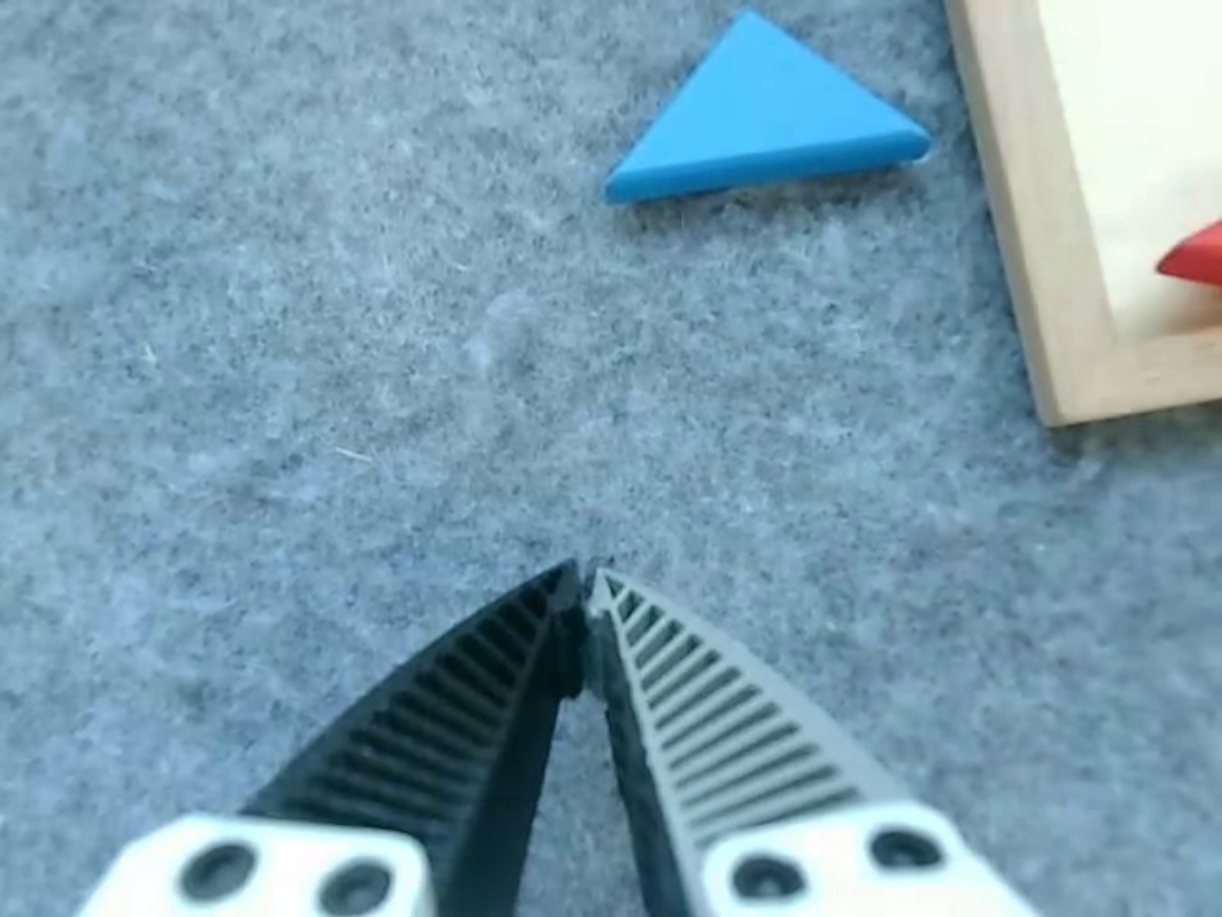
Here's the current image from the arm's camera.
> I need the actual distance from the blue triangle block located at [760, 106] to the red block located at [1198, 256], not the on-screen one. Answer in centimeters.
6.2 cm
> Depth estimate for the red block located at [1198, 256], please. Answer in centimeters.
11.3 cm
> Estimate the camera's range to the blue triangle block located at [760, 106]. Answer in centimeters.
12.6 cm
